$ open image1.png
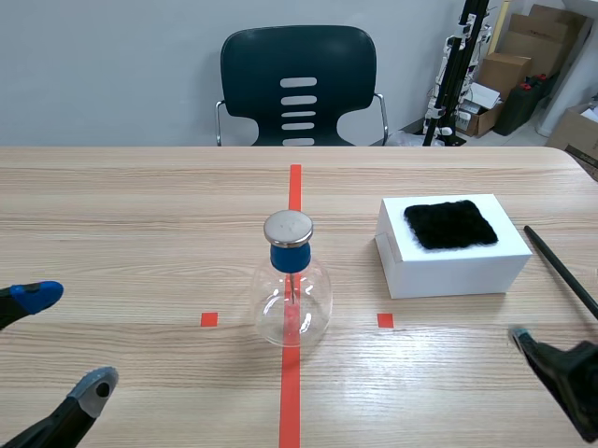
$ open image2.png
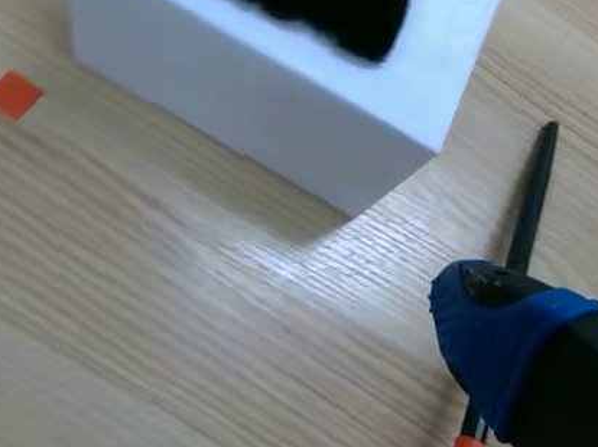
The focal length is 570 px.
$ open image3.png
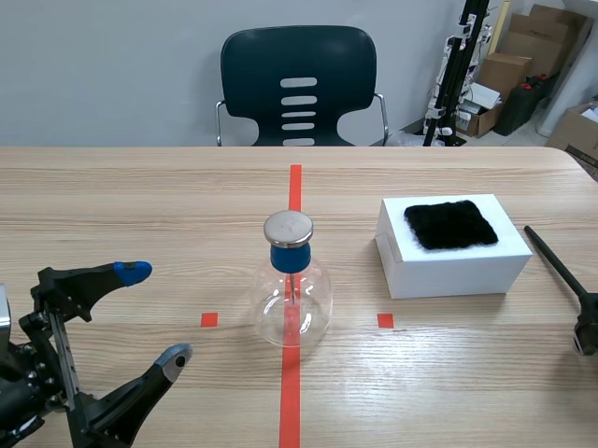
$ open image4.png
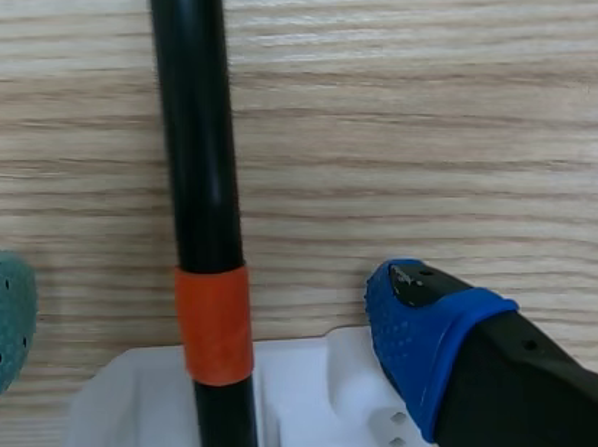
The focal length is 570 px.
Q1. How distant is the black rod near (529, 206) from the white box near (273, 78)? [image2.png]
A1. Measured in 3D, the distance from the white box near (273, 78) to the black rod near (529, 206) is 17.1 cm.

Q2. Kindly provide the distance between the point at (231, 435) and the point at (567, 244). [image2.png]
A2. The 3D distance between the point at (231, 435) and the point at (567, 244) comes to 21.4 cm.

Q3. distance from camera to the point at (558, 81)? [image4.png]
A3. The image puts the point at (558, 81) at a depth of 12.0 cm.

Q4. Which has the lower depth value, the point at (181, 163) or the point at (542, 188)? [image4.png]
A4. Comparing how far the point at (181, 163) and the point at (542, 188) are from the camera, the nearer is the point at (181, 163).

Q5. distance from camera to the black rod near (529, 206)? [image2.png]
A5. The camera is separated from the black rod near (529, 206) by 31.2 cm.

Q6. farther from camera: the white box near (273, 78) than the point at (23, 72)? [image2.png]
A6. no

